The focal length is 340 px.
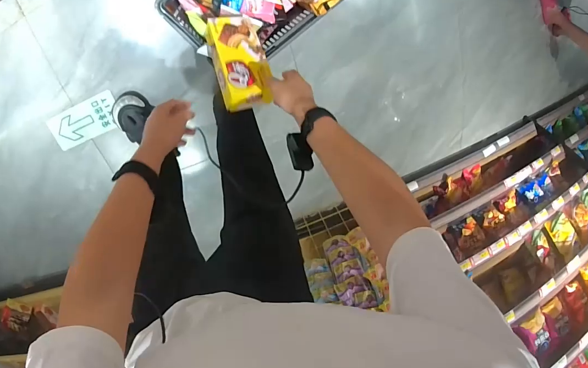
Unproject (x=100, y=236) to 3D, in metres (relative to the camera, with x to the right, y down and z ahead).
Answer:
(-0.203, 0.057, 0.314)

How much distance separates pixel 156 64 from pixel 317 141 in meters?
0.815

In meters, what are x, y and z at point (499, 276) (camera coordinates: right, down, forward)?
(0.939, 0.389, 1.261)

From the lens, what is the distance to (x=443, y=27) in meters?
1.228

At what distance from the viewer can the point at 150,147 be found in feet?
1.552

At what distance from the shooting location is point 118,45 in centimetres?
99.1

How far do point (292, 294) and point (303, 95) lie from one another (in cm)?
35.6

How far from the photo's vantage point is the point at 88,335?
0.239m

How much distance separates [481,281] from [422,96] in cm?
80.7

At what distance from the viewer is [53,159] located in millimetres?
1114

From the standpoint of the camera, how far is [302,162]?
55.5 cm

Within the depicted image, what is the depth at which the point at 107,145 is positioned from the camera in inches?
46.66

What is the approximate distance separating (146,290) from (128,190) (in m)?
0.283

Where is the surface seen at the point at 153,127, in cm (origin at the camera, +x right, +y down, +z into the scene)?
(-22.3, -9.3, 50.7)

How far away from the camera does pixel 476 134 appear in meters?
1.617

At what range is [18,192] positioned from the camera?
1.129 meters
